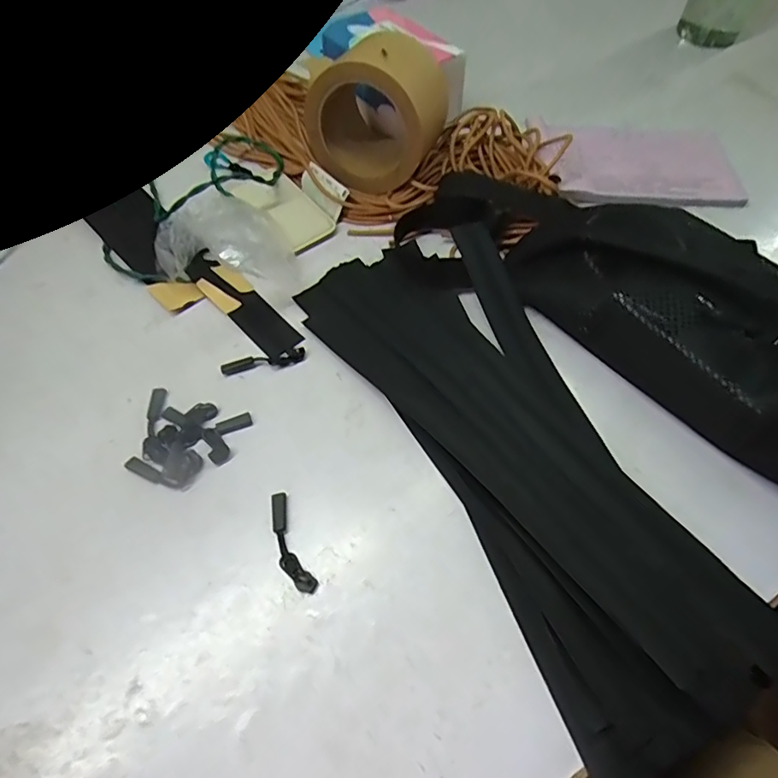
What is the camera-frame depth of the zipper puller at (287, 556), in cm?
31.8
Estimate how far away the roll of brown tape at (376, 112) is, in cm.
45.5
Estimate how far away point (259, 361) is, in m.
0.384
